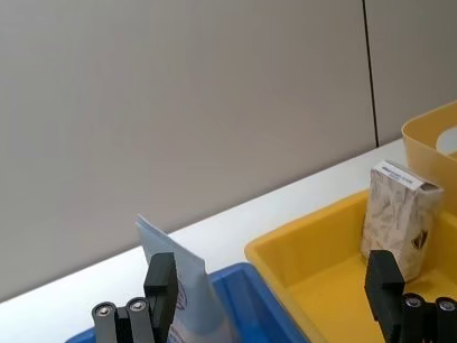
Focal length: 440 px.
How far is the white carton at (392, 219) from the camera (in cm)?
43.3
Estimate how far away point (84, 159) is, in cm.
50.8
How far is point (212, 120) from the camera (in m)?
0.57
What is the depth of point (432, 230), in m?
0.43
